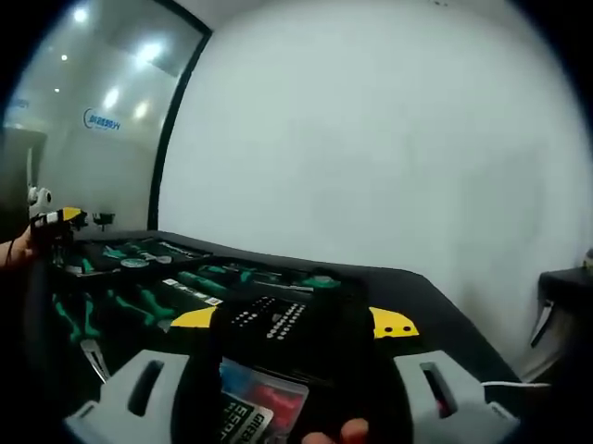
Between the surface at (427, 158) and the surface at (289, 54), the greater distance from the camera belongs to the surface at (289, 54).
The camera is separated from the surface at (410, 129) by 48.9 centimetres.
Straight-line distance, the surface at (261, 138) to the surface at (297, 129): 14.3 centimetres.
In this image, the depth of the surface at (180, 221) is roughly 83.7 centimetres.
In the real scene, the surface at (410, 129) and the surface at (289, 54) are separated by 61.8 centimetres, point to point.
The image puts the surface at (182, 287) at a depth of 21.3 centimetres.
